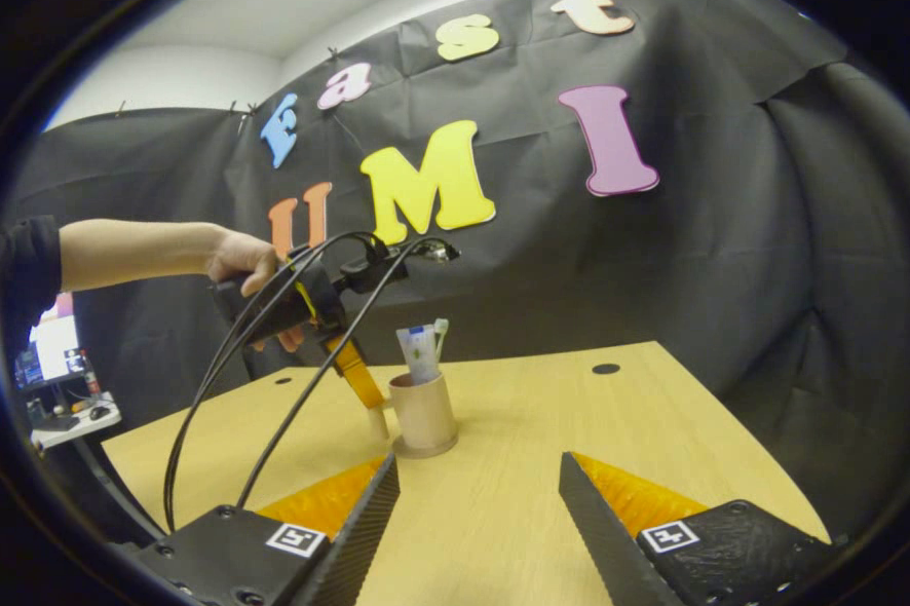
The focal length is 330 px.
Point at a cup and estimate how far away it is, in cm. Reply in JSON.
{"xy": [423, 411], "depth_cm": 38.4}
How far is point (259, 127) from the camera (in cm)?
97.8
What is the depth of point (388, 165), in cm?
77.0
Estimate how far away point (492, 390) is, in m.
0.567
